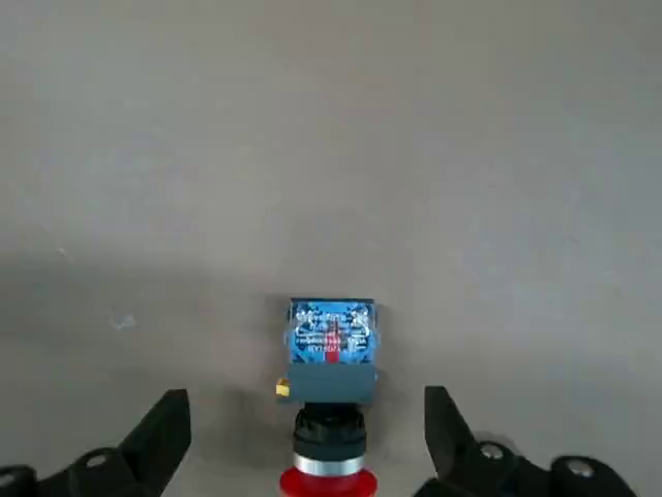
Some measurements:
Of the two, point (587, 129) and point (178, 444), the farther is point (587, 129).
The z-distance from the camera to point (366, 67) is 0.188 m.
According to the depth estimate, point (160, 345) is 0.178 m from the camera.
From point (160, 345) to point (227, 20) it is 0.154 m.
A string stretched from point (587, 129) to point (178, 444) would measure 0.216 m.
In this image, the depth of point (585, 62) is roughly 0.190 m.
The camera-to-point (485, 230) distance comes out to 0.184 m.
